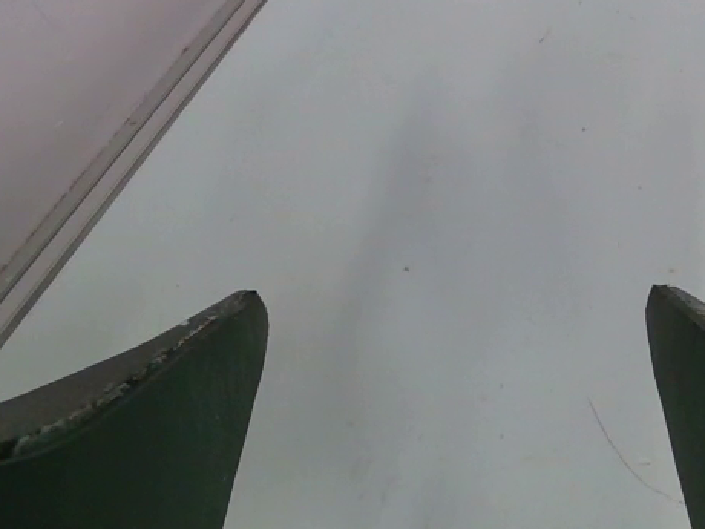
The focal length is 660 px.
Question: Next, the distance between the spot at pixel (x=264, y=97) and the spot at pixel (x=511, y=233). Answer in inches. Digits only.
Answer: 6.3

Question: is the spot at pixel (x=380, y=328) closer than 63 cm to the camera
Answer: yep

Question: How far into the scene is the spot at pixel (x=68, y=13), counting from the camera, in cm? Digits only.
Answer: 33.0

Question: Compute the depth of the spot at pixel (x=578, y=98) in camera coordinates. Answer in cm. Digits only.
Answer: 33.7

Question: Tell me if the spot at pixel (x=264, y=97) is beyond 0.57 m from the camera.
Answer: nope

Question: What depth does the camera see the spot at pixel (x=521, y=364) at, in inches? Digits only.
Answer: 10.3

